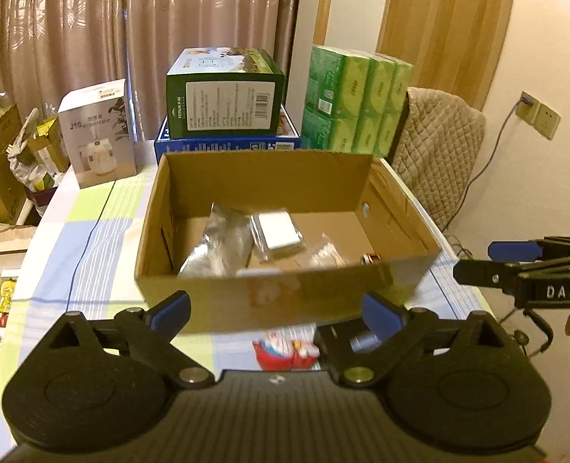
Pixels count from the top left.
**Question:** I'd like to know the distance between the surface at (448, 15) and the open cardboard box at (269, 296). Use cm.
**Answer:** About 84.4 cm.

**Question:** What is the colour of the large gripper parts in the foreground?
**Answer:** The gripper parts are black.

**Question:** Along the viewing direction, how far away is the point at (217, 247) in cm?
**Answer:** About 35.3 cm.

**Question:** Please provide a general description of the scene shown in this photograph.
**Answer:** An open cardboard box containing several plastic-wrapped items rests on a light-coloured surface, with other packaged boxes standing around it. Black gripper parts occupy the foreground, and curtains and a window with a brick wall beyond it are visible in the background.

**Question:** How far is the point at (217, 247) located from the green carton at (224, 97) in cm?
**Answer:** About 25.9 cm.

